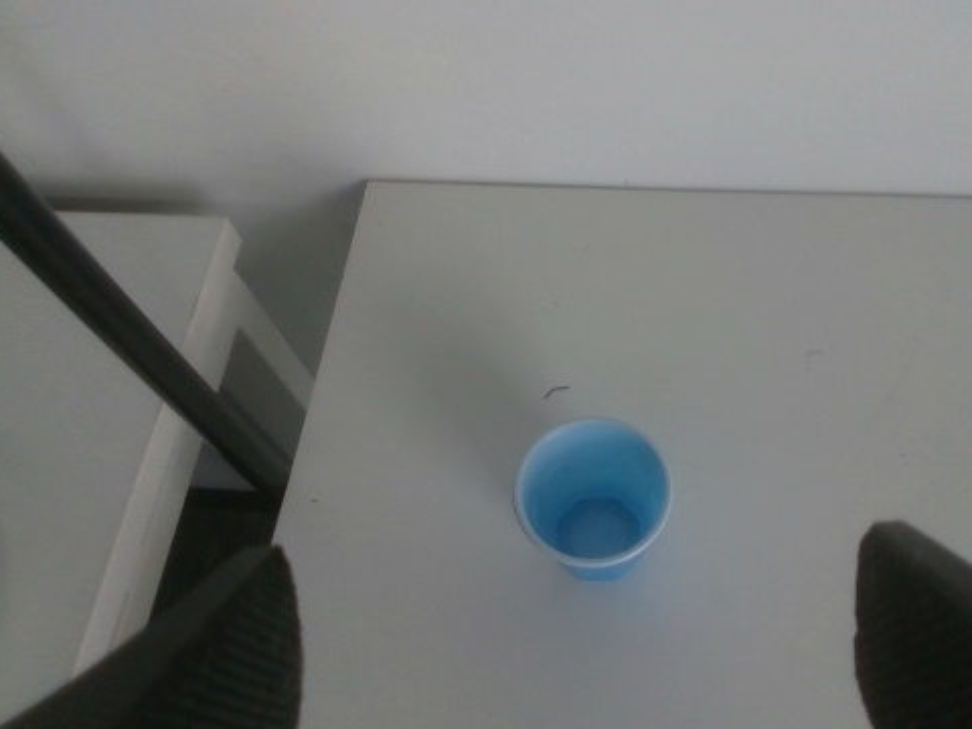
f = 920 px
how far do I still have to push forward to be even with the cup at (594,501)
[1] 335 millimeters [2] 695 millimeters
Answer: 1
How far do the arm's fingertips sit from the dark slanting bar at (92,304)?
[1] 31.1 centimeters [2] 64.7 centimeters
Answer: 1
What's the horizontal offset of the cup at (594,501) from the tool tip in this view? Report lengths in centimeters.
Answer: right 1.7 centimeters
